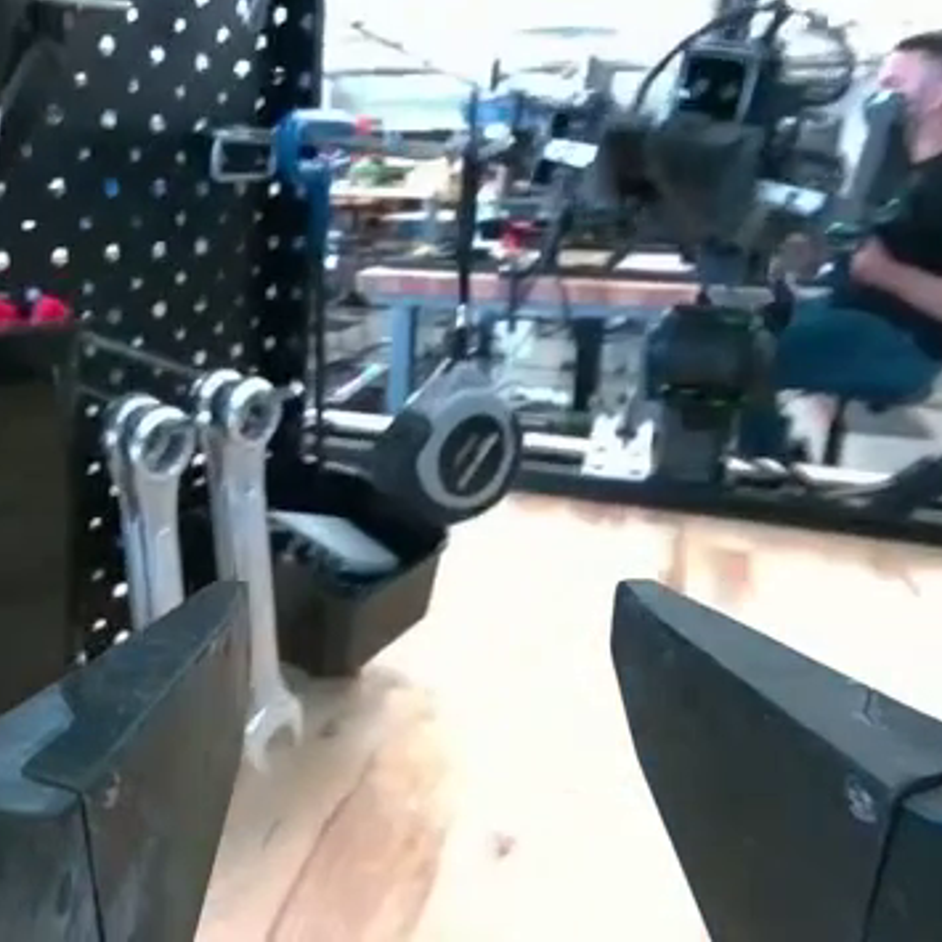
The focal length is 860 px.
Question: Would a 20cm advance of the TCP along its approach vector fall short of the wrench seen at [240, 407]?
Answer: no

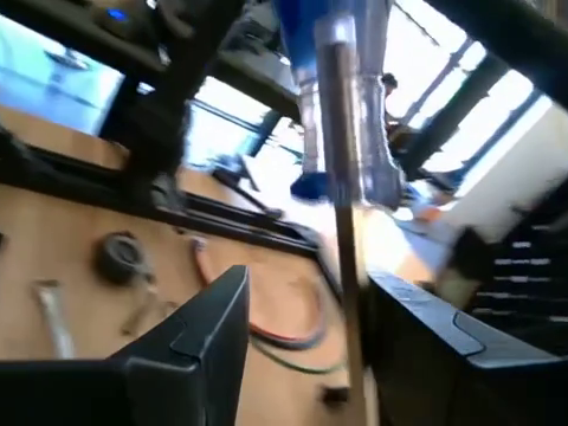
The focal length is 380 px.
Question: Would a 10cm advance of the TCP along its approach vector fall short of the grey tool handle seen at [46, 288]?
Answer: yes

